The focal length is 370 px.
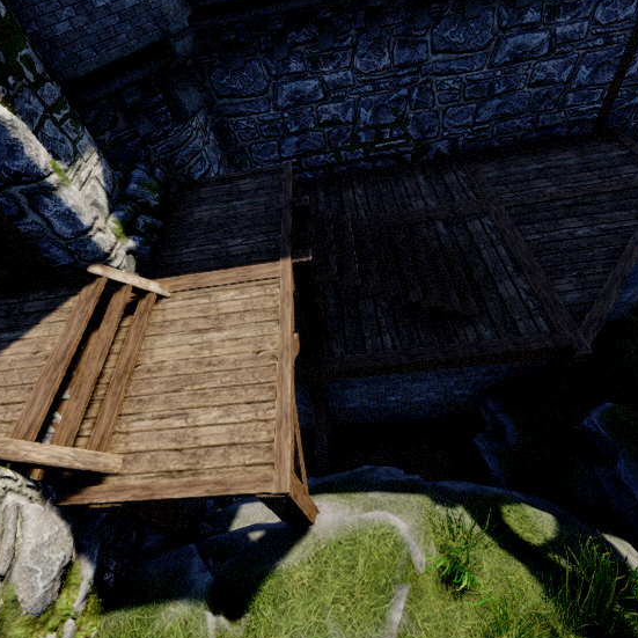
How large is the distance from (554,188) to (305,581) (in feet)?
30.5

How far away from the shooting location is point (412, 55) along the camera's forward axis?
26.7 feet

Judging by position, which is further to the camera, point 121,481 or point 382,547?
point 382,547

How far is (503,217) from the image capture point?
27.4 ft

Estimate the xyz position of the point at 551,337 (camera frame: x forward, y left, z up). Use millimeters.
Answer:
(6412, -3853, -289)

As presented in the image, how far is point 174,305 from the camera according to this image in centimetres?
531

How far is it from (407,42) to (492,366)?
7.18m

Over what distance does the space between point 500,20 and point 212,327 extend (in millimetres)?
8759

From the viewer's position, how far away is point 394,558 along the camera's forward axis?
14.5 feet

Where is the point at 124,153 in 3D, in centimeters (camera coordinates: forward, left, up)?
(652, 361, 307)

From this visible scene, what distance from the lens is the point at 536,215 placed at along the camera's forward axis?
27.1 feet

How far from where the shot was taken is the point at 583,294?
689 centimetres

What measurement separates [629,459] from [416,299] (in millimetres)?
3980

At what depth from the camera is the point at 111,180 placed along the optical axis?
5770mm

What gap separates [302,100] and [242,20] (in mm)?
2111

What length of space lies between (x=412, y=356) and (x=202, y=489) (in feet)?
13.5

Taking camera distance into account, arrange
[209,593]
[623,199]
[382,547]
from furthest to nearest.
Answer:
[623,199] → [382,547] → [209,593]

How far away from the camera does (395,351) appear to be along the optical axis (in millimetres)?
6655

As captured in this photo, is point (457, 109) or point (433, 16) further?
point (457, 109)

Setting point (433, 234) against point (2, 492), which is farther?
point (433, 234)

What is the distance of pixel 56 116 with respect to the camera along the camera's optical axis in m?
4.67

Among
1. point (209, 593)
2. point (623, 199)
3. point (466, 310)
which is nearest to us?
point (209, 593)

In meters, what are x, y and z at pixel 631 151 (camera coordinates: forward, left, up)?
(9.10, -7.44, 4.04)
